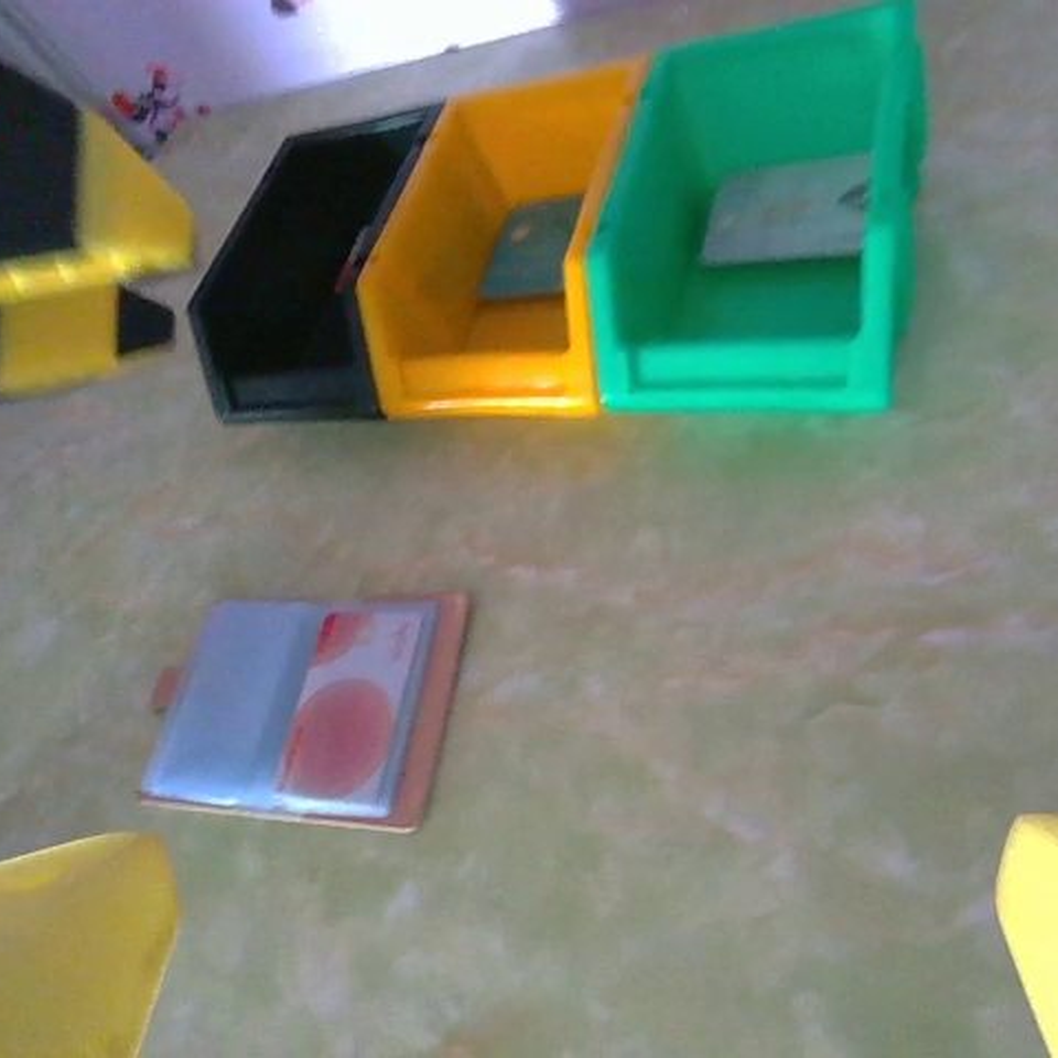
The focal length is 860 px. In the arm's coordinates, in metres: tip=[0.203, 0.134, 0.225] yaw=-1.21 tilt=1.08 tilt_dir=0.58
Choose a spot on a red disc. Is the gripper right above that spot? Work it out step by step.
Red disc: pixel (349, 715)
Where the gripper would land: (861, 1019)
Offset right in the picture ≈ -0.190 m
Offset up in the picture ≈ 0.124 m
Picture right, in the arm's axes = (cos(yaw), sin(yaw)) = (cos(-1.21), sin(-1.21)) = (0.353, -0.936)
Picture up, in the arm's axes = (-sin(yaw), cos(yaw)) = (0.936, 0.353)
Move = offset right * picture right + offset up * picture up = -0.190 * (0.353, -0.936) + 0.124 * (0.936, 0.353) = (0.049, 0.222) m
New position = tip + move = (0.203, 0.134) + (0.049, 0.222) = (0.252, 0.356) m
Distance to move = sqrt(0.049^2 + 0.222^2) = 0.227 m
Lined up (within 0.02 m)? 0.227 >= 0.02, so no
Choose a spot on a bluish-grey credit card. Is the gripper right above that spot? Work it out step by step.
Bluish-grey credit card: pixel (525, 245)
Where the gripper would land: (861, 1019)
Offset right in the picture ≈ -0.103 m
Offset up in the picture ≈ 0.386 m
Picture right, in the arm's axes = (cos(yaw), sin(yaw)) = (cos(-1.21), sin(-1.21)) = (0.353, -0.936)
Picture up, in the arm's axes = (-sin(yaw), cos(yaw)) = (0.936, 0.353)
Move = offset right * picture right + offset up * picture up = -0.103 * (0.353, -0.936) + 0.386 * (0.936, 0.353) = (0.325, 0.233) m
New position = tip + move = (0.203, 0.134) + (0.325, 0.233) = (0.528, 0.367) m
Distance to move = sqrt(0.325^2 + 0.233^2) = 0.400 m
Lined up (within 0.02 m)? 0.400 >= 0.02, so no
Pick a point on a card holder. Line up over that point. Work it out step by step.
Card holder: pixel (303, 710)
Where the gripper would land: (861, 1019)
Offset right in the picture ≈ -0.215 m
Offset up in the picture ≈ 0.130 m
Picture right, in the arm's axes = (cos(yaw), sin(yaw)) = (cos(-1.21), sin(-1.21)) = (0.353, -0.936)
Picture up, in the arm's axes = (-sin(yaw), cos(yaw)) = (0.936, 0.353)
Move = offset right * picture right + offset up * picture up = -0.215 * (0.353, -0.936) + 0.130 * (0.936, 0.353) = (0.046, 0.247) m
New position = tip + move = (0.203, 0.134) + (0.046, 0.247) = (0.249, 0.381) m
Distance to move = sqrt(0.046^2 + 0.247^2) = 0.251 m
Lined up already (within 0.02 m)? 0.251 >= 0.02, so no
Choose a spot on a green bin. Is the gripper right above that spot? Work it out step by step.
Green bin: pixel (752, 364)
Where the gripper would land: (861, 1019)
Offset right in the picture ≈ 0.010 m, ignoring height (the point only appears left of the landing spot because of the viewpoint)
Offset up in the picture ≈ 0.227 m
Picture right, in the arm's axes = (cos(yaw), sin(yaw)) = (cos(-1.21), sin(-1.21)) = (0.353, -0.936)
Picture up, in the arm's axes = (-sin(yaw), cos(yaw)) = (0.936, 0.353)
Move = offset right * picture right + offset up * picture up = 0.010 * (0.353, -0.936) + 0.227 * (0.936, 0.353) = (0.216, 0.071) m
New position = tip + move = (0.203, 0.134) + (0.216, 0.071) = (0.419, 0.205) m
Distance to move = sqrt(0.216^2 + 0.071^2) = 0.227 m
Lined up (within 0.02 m)? 0.227 >= 0.02, so no
